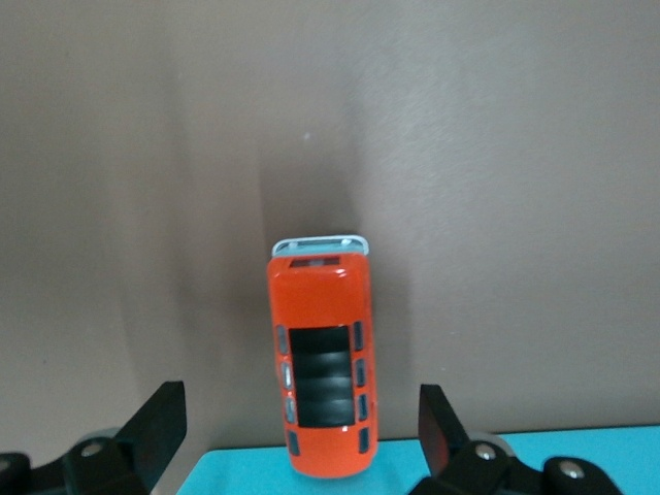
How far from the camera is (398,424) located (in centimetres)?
24.1

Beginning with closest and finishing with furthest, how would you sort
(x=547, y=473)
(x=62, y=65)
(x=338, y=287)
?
(x=547, y=473) → (x=338, y=287) → (x=62, y=65)

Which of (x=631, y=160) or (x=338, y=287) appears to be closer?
(x=338, y=287)

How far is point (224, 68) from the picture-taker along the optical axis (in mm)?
204

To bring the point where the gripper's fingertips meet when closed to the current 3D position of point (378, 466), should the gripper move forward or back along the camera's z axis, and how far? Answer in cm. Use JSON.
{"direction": "forward", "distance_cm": 5.4}

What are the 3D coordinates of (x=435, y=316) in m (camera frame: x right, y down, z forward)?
(0.059, 0.038, 0.227)

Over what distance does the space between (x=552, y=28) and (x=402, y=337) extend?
178 millimetres

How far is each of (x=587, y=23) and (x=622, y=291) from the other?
14.3cm

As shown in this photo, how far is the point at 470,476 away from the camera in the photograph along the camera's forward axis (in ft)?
0.313

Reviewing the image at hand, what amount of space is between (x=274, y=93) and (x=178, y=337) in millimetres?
149

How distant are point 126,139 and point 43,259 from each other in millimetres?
86

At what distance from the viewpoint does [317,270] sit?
6.71 inches

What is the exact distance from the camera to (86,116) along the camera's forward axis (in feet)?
0.691

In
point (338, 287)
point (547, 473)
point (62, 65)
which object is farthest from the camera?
point (62, 65)

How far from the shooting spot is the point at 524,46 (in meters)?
0.199

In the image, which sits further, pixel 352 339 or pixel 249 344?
pixel 249 344

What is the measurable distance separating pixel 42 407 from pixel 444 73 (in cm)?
30.6

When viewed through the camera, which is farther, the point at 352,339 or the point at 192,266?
the point at 192,266

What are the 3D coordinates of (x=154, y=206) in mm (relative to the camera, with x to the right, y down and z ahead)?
(-98, -23, 219)

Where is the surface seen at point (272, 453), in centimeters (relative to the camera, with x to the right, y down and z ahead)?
(-3.5, 12.1, 23.4)

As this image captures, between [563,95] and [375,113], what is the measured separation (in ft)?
0.316

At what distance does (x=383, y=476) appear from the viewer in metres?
0.209

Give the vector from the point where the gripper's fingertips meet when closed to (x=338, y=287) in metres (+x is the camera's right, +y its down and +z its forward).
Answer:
(0.013, -0.044, 0.006)

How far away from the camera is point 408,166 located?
0.694 ft

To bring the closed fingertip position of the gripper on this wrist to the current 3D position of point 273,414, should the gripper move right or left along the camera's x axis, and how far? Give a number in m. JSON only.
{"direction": "left", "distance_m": 0.025}

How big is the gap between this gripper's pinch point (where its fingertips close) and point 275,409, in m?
0.089

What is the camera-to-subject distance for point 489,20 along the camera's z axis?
19.7cm
